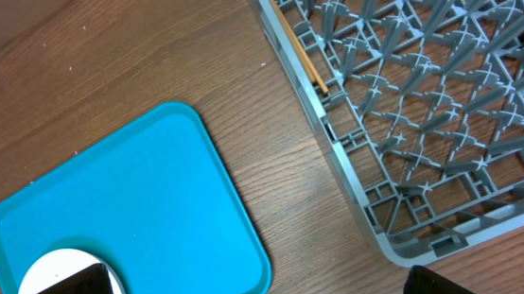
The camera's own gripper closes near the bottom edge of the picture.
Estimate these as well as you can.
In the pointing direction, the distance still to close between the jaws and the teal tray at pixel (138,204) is thirty-two centimetres.
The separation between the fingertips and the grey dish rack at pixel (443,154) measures thirty-six centimetres.
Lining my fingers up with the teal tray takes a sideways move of eighteen centimetres left.
